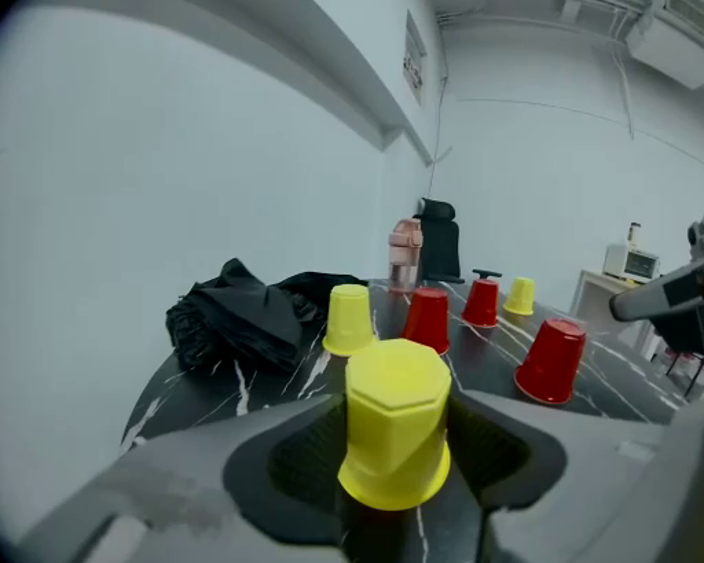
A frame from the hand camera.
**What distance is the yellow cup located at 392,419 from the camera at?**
8.0cm from the camera.

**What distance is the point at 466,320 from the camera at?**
34.1cm from the camera.

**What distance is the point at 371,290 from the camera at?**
53.6cm from the camera.

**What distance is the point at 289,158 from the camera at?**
58.9cm from the camera.

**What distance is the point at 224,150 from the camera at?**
42.3cm from the camera.

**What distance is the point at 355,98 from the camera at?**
76.0cm from the camera.

